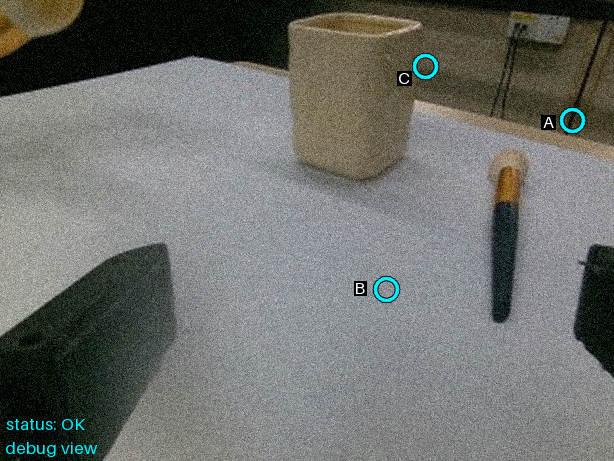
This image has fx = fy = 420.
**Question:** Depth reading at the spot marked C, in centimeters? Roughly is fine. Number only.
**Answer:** 151

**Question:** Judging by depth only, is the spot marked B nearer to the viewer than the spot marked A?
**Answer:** Yes.

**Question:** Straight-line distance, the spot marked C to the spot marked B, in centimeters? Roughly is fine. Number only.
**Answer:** 149

